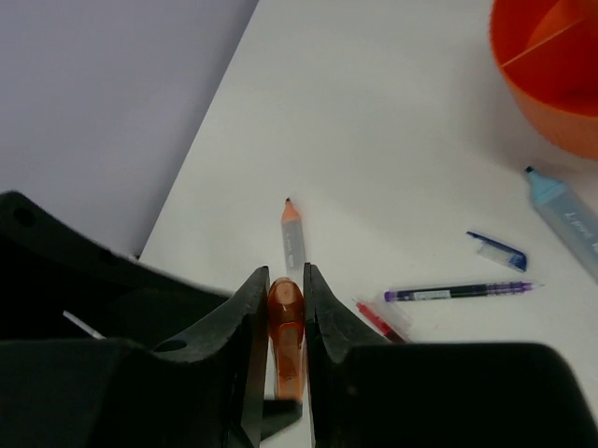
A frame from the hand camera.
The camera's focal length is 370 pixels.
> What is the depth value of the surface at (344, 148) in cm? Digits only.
39.3
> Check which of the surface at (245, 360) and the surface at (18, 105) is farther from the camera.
surface at (18, 105)
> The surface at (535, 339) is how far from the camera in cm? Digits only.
25.3
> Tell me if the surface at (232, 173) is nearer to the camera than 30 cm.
no
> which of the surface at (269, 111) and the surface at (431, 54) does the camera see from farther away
surface at (269, 111)
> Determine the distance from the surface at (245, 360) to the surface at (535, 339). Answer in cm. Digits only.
25.2
